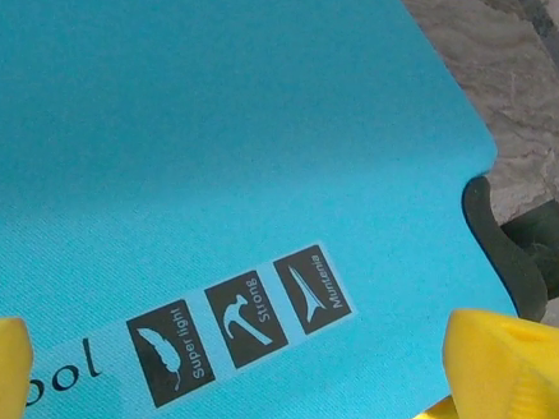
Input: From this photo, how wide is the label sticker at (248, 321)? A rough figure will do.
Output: 0.02 metres
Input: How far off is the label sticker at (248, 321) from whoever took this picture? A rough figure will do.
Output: 0.17 metres
